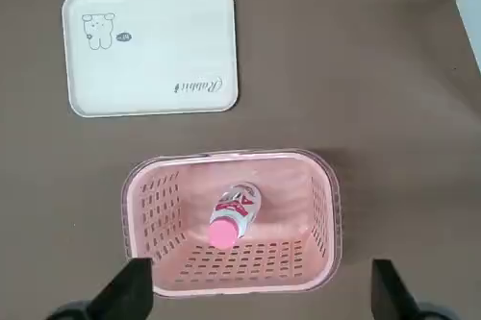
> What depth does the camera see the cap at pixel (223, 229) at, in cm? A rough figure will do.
48 cm or so.
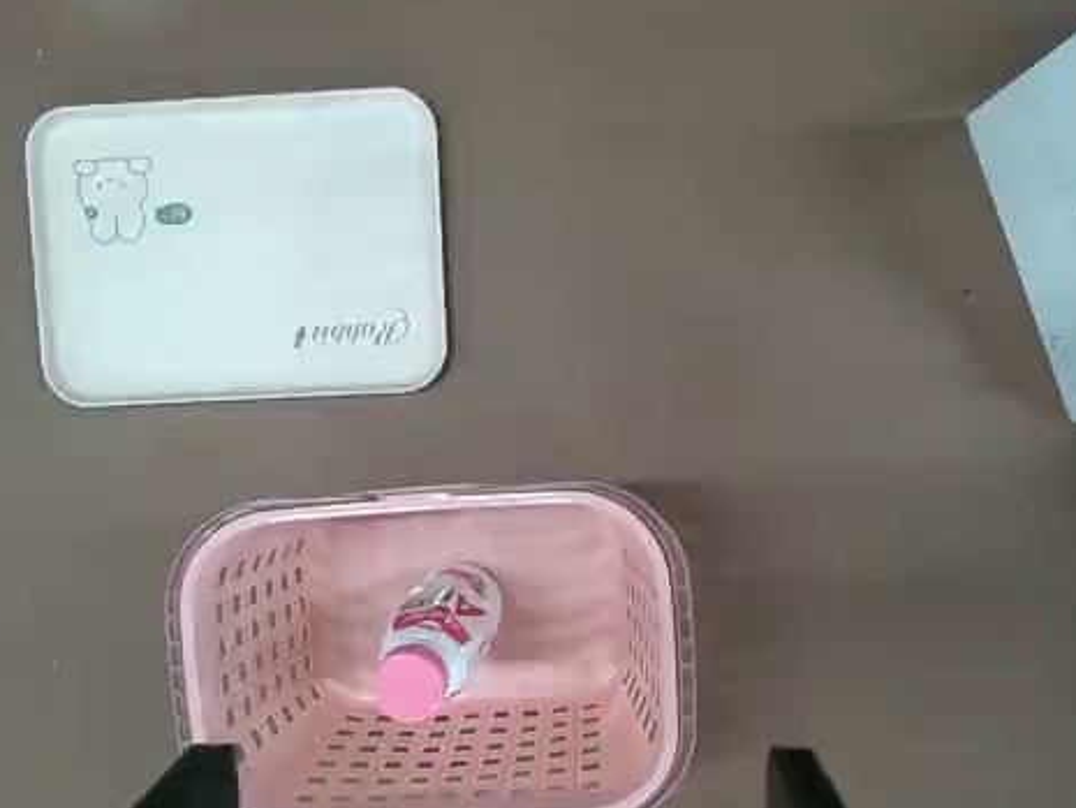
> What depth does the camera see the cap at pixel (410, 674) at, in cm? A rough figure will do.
48 cm or so.
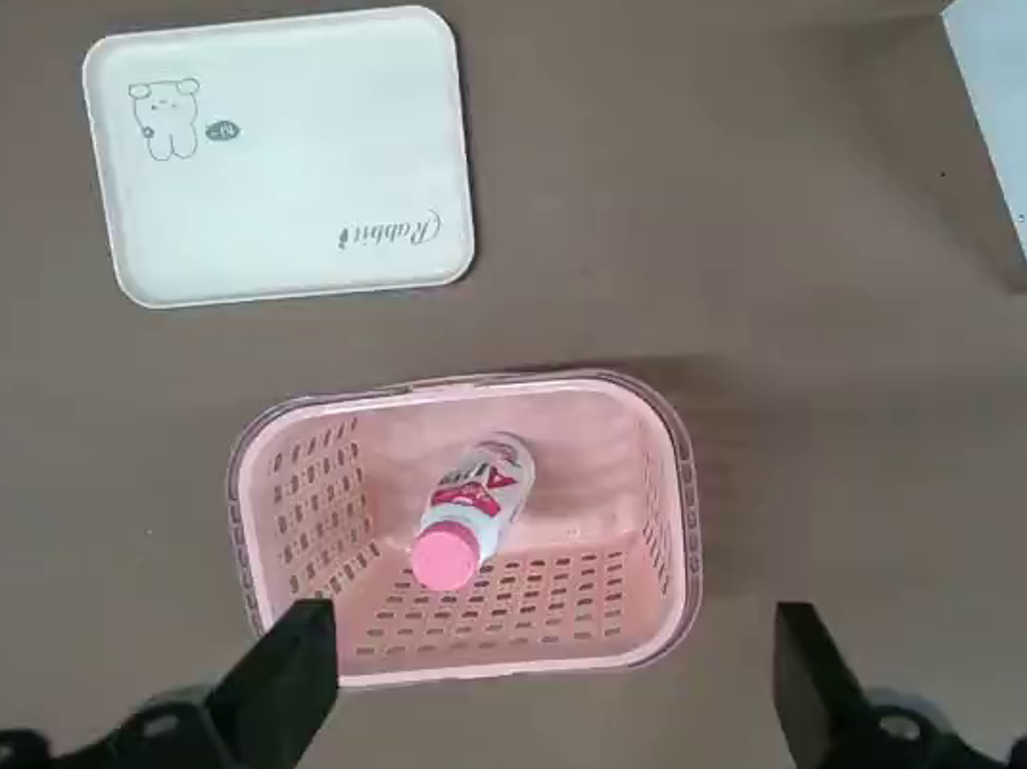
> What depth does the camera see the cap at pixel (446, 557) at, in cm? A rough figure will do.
44 cm or so.
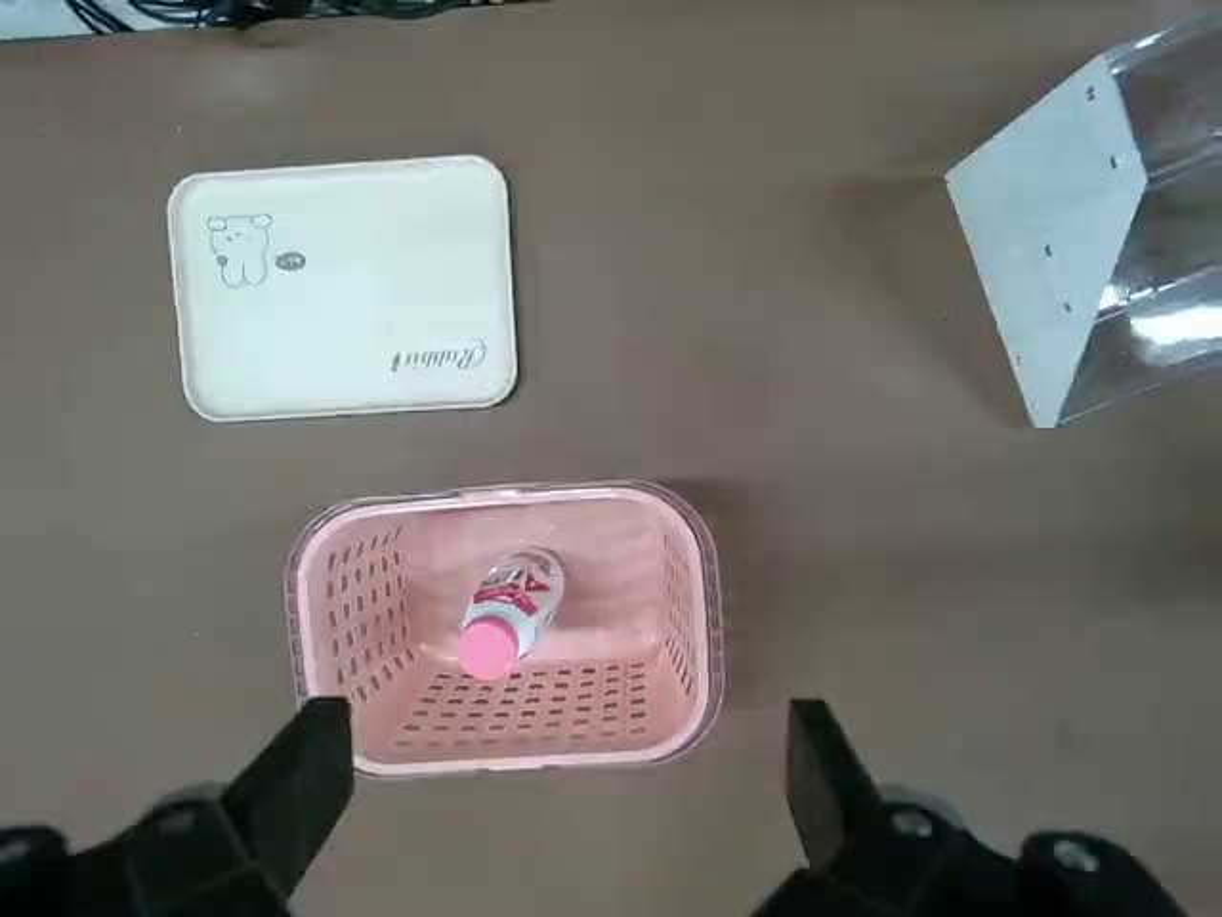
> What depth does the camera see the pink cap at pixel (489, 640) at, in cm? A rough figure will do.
47 cm or so.
